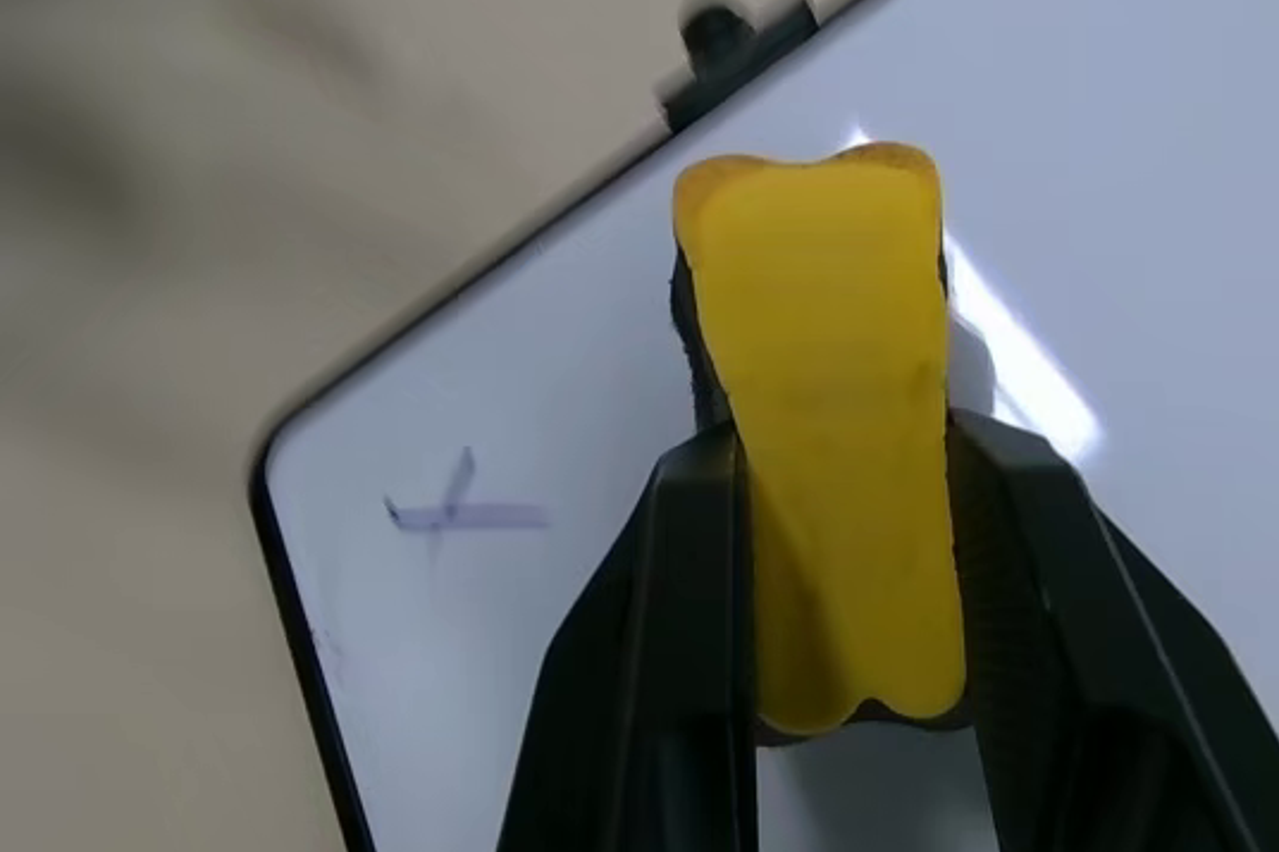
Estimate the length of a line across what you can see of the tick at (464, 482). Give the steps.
Real span: about 1.4 cm
Endpoints: (463, 450), (467, 531)
Apparent span = sqrt((467 - 463)^2 + (531 - 450)^2) = 81 px
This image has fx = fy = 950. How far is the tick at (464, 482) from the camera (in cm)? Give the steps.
Depth = focal length * real span / apparent span = 950 * 1.4 / 81 = 16.4 cm
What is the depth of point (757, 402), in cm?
9.4
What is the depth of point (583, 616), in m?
0.07
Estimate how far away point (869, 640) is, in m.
0.09
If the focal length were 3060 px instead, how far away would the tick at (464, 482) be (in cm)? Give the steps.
Depth = focal length * real span / apparent span = 3060 * 1.4 / 81 = 52.9 cm
